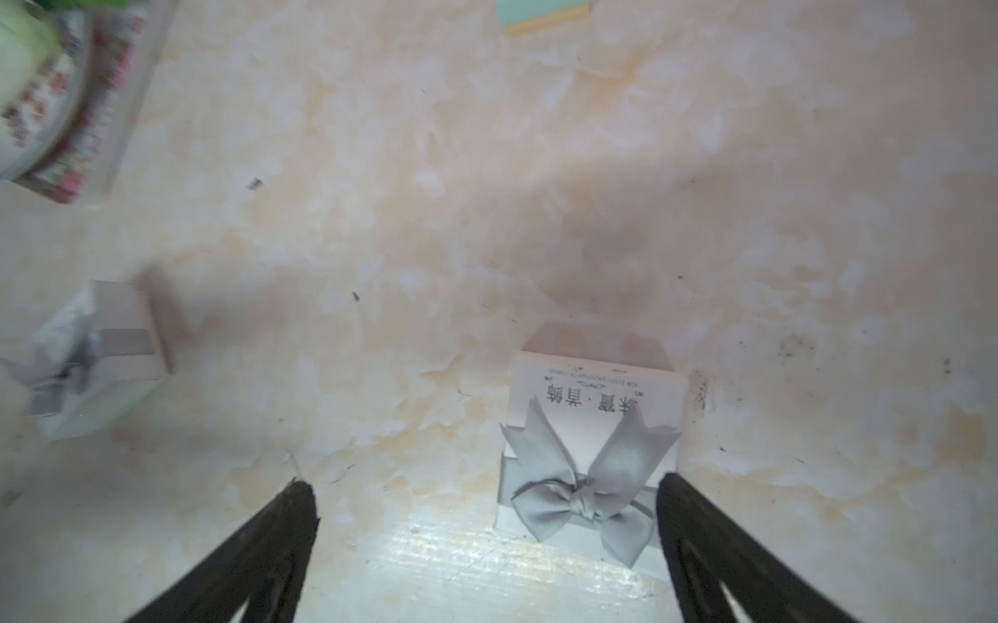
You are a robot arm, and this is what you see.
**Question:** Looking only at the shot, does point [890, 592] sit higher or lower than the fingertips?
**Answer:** Lower

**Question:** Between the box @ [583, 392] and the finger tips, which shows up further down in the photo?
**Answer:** The finger tips

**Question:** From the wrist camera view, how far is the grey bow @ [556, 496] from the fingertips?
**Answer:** 6.8 cm

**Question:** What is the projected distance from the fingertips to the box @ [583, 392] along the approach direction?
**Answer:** 5.8 cm

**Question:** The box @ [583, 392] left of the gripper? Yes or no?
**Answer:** No

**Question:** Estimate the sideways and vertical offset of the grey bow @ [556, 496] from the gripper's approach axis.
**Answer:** Right: 2.9 cm, down: 4.9 cm

